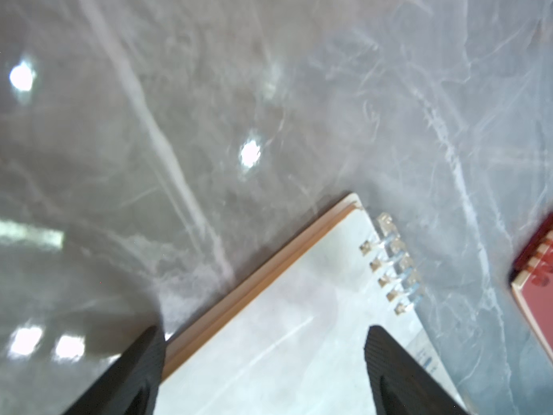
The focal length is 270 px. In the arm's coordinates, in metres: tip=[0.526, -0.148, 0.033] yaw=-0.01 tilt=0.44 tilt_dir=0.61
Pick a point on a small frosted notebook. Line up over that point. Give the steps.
Small frosted notebook: at (271, 375)
Where the gripper would land: (256, 320)
Gap right in the picture ≈ 0.006 m
Gap up in the picture ≈ -0.027 m
Picture right, in the arm's axes = (cos(yaw), sin(yaw)) = (cos(-0.01), sin(-0.01)) = (1.000, -0.010)
Picture up, in the arm's axes = (-sin(yaw), cos(yaw)) = (0.010, 1.000)
Move = gap right · picture right + gap up · picture up = 0.006 · (1.000, -0.010) + (-0.027) · (0.010, 1.000) = (0.006, -0.027) m
Goal = tip + move = (0.526, -0.148) + (0.006, -0.027) = (0.532, -0.175) m
Distance to move = √(0.006² + (-0.027)²) = 0.028 m
Lined up before the move (within 0.02 m)? 0.028 ≥ 0.02, so no
